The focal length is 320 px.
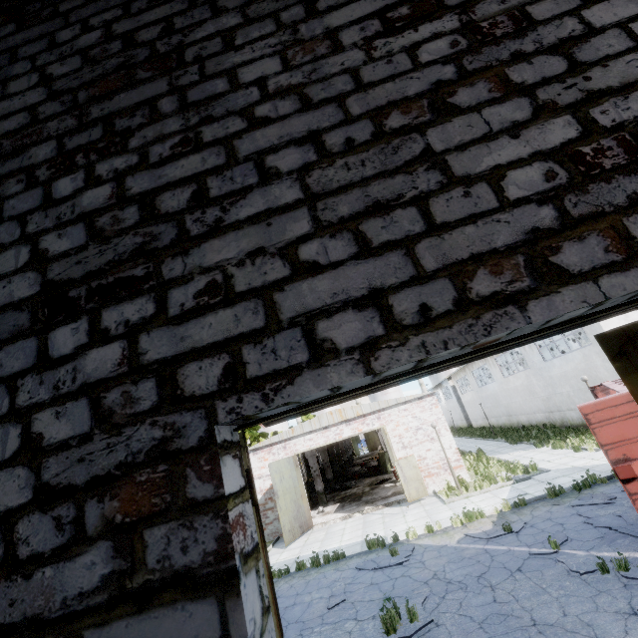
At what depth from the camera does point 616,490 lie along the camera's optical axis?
10508 millimetres

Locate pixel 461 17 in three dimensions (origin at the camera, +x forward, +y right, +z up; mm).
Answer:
(2355, 1049, 2227)

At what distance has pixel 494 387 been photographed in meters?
34.4

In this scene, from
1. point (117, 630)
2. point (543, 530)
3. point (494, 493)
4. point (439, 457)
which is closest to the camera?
point (117, 630)

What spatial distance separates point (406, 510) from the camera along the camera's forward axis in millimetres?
15688

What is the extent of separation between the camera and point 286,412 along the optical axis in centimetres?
185

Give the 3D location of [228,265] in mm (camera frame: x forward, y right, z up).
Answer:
(1973, -558, 330)

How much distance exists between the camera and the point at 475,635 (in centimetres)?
608

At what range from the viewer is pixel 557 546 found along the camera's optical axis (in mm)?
8117

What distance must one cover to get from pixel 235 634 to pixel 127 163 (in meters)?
2.94

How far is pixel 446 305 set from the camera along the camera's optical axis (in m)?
1.68

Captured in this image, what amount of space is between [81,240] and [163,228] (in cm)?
63

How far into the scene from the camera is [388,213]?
6.28 ft

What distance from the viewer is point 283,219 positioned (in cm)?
202

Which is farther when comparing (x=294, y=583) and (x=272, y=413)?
(x=294, y=583)

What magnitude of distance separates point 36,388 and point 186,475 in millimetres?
1128

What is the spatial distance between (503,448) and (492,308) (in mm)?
27832

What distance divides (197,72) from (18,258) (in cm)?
200

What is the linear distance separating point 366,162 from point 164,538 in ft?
7.78

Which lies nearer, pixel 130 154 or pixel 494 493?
pixel 130 154

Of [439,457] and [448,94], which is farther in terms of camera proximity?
[439,457]

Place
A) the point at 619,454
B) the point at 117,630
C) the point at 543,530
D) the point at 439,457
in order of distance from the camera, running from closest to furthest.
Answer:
the point at 117,630 < the point at 619,454 < the point at 543,530 < the point at 439,457

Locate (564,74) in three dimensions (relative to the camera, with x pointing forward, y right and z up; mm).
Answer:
(2041, 1572, 1566)
